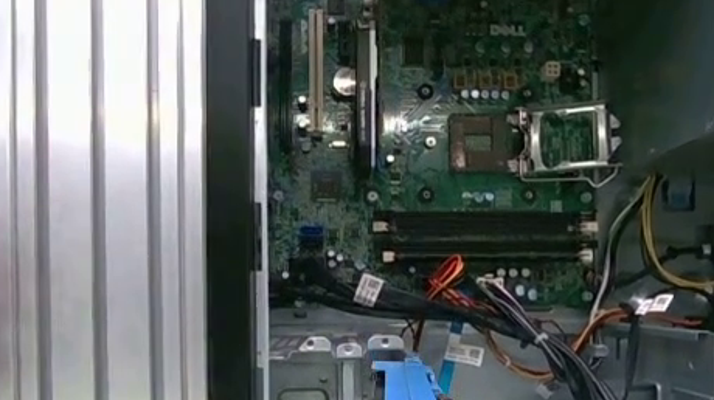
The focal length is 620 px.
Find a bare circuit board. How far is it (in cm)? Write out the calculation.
Pixel: (415, 193)
Opposite edges: (422, 275), (435, 6)
Span in pixels = √((435 − 422)² + (275 − 6)²) = 269 px
Actual span ≈ 19.5 cm
Distance from the camera = focal length × actual span ÷ span in pixels = 620 × 19.5 ÷ 269 = 44.9 cm
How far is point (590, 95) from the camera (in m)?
0.448
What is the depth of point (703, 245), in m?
0.462
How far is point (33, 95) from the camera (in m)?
0.441
